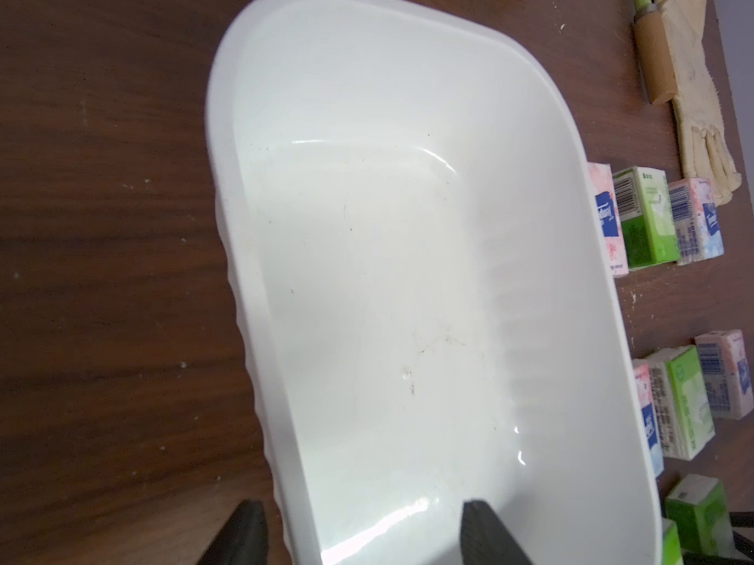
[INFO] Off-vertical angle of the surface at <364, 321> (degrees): 90°
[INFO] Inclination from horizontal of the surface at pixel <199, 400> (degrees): 0°
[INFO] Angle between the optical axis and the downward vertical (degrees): 33°
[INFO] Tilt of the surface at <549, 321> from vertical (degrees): 11°
